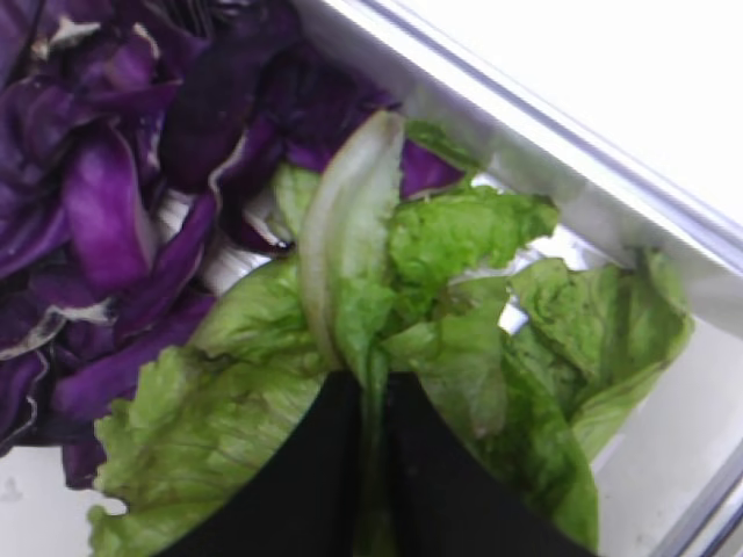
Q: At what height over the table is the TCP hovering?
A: 0.9 inches
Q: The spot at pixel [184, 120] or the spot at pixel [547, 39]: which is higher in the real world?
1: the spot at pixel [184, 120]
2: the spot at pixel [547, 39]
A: 1
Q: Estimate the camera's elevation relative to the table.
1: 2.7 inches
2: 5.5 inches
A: 2
